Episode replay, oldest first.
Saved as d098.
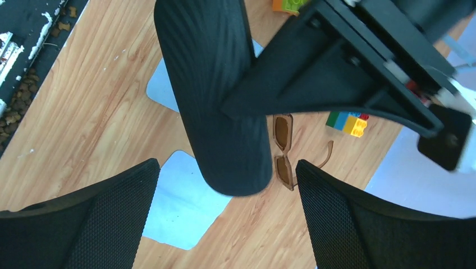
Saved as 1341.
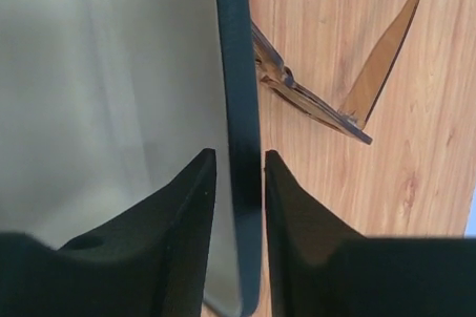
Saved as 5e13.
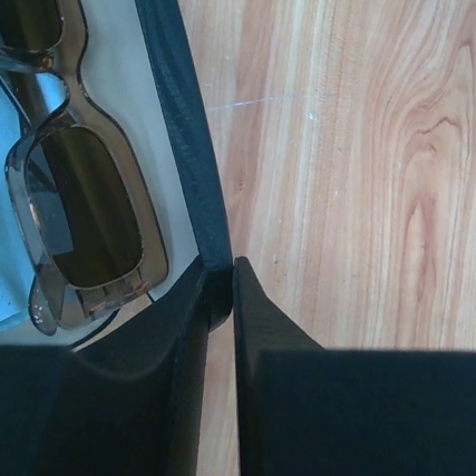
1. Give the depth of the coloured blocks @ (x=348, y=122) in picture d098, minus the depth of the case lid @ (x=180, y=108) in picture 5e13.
29.4 cm.
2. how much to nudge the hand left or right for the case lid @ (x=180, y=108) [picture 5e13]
Left: 1.2 cm.
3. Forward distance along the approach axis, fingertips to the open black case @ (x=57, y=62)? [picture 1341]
2.8 cm.
